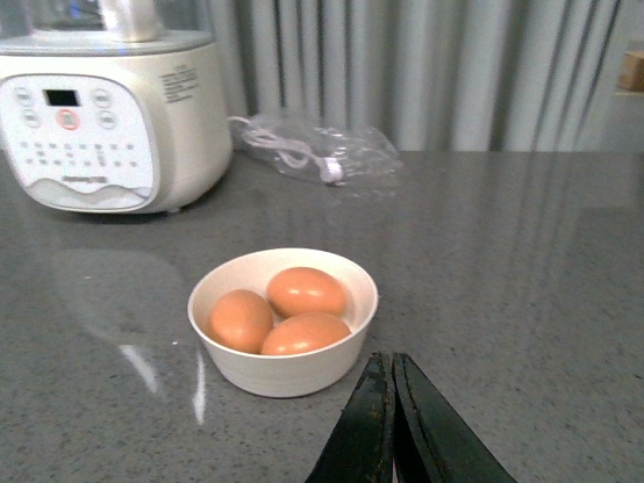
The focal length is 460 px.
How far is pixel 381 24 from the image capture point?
2.135 ft

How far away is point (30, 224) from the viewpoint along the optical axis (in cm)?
50.7

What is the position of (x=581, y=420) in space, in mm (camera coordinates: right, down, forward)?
(151, 105, 257)

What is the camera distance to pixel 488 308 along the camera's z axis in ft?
1.164

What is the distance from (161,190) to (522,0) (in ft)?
1.740

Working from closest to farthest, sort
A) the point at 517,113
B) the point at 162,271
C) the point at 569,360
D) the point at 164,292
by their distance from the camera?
the point at 569,360 < the point at 164,292 < the point at 162,271 < the point at 517,113

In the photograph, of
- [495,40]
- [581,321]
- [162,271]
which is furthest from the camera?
[495,40]

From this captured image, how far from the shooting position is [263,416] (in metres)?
0.269

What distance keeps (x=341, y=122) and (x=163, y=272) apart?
15.55 inches

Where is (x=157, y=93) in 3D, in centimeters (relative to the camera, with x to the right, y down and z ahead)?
(-15.2, -13.7, 43.8)

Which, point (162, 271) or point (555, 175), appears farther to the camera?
point (555, 175)

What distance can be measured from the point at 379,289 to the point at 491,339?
0.322 ft

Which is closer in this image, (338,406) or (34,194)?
(338,406)

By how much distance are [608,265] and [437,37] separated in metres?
0.405

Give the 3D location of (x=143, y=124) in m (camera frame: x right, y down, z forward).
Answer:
(-0.163, -0.107, 0.435)

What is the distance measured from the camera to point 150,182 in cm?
46.0

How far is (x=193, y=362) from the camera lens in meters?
0.310

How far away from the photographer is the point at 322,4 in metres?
0.626

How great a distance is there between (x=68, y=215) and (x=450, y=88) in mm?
545

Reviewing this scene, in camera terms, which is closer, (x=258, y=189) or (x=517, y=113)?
(x=258, y=189)

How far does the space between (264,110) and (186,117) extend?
0.250 metres

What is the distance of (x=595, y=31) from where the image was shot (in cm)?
61.1

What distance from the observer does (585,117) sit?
2.233 feet
